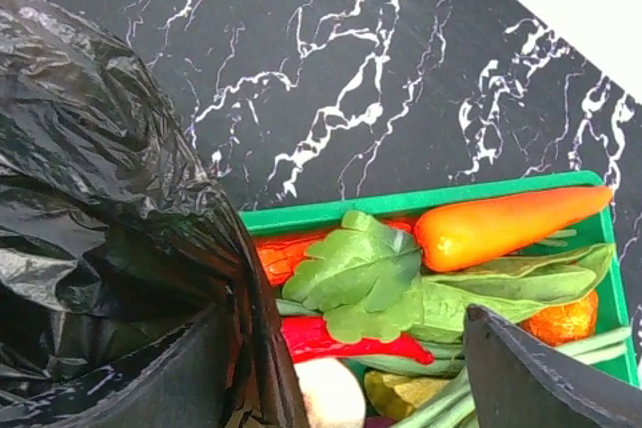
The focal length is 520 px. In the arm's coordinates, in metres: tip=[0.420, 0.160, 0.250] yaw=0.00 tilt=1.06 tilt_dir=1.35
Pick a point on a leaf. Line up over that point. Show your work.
Leaf: at (357, 280)
Where the gripper would land: (230, 326)
Gap right in the picture ≈ 0.070 m
Gap up in the picture ≈ 0.028 m
Picture right, in the arm's axes = (cos(yaw), sin(yaw)) = (cos(0.00), sin(0.00)) = (1.000, 0.000)
Picture up, in the arm's axes = (-sin(yaw), cos(yaw)) = (0.000, 1.000)
Move = gap right × picture right + gap up × picture up = 0.070 × (1.000, 0.000) + 0.028 × (0.000, 1.000) = (0.070, 0.028) m
New position = tip + move = (0.420, 0.160) + (0.070, 0.028) = (0.490, 0.188) m
Length of the move = √(0.070² + 0.028²) = 0.075 m
Lined up before the move (within 0.02 m)? 0.075 ≥ 0.02, so no
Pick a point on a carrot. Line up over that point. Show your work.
Carrot: at (510, 227)
Where the gripper would land: (230, 326)
Gap right in the picture ≈ 0.178 m
Gap up in the picture ≈ 0.066 m
Picture right, in the arm's axes = (cos(yaw), sin(yaw)) = (cos(0.00), sin(0.00)) = (1.000, 0.000)
Picture up, in the arm's axes = (-sin(yaw), cos(yaw)) = (0.000, 1.000)
Move = gap right × picture right + gap up × picture up = 0.178 × (1.000, 0.000) + 0.066 × (0.000, 1.000) = (0.178, 0.066) m
New position = tip + move = (0.420, 0.160) + (0.178, 0.066) = (0.598, 0.226) m
Length of the move = √(0.178² + 0.066²) = 0.190 m
Lined up before the move (within 0.02 m)? 0.190 ≥ 0.02, so no
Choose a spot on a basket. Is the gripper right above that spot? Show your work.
Basket: at (510, 188)
Where the gripper would land: (230, 326)
Gap right in the picture ≈ 0.191 m
Gap up in the picture ≈ 0.099 m
Picture right, in the arm's axes = (cos(yaw), sin(yaw)) = (cos(0.00), sin(0.00)) = (1.000, 0.000)
Picture up, in the arm's axes = (-sin(yaw), cos(yaw)) = (0.000, 1.000)
Move = gap right × picture right + gap up × picture up = 0.191 × (1.000, 0.000) + 0.099 × (0.000, 1.000) = (0.191, 0.099) m
New position = tip + move = (0.420, 0.160) + (0.191, 0.099) = (0.611, 0.259) m
Length of the move = √(0.191² + 0.099²) = 0.215 m
Lined up (within 0.02 m)? 0.215 ≥ 0.02, so no
